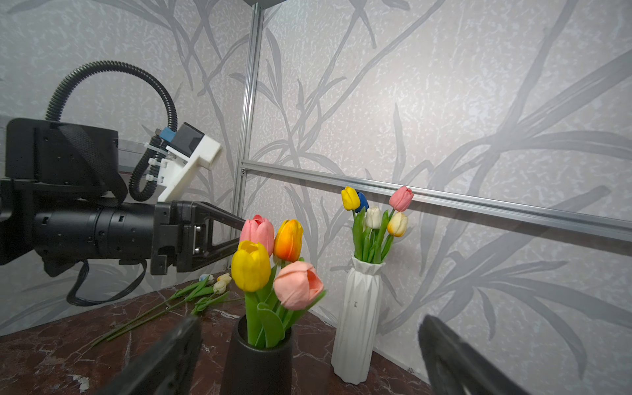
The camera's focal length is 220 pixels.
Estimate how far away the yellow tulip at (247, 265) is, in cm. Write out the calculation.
Real span ~ 3.8 cm
Edge pixels: (231, 264), (270, 268)
Span in pixels = sqrt((270 - 231)**2 + (268 - 264)**2) = 39 px
Depth = focal length * real span / span in pixels = 220 * 3.8 / 39 = 21.4 cm
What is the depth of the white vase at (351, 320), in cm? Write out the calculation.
Real span ~ 7.8 cm
Edge pixels: (338, 318), (376, 324)
Span in pixels = sqrt((376 - 338)**2 + (324 - 318)**2) = 38 px
Depth = focal length * real span / span in pixels = 220 * 7.8 / 38 = 45.2 cm
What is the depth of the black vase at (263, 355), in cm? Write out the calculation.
Real span ~ 7.1 cm
Edge pixels: (227, 355), (292, 356)
Span in pixels = sqrt((292 - 227)**2 + (356 - 355)**2) = 65 px
Depth = focal length * real span / span in pixels = 220 * 7.1 / 65 = 24.0 cm
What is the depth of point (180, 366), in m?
0.08
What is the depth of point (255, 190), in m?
0.88
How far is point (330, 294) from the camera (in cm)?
68.8
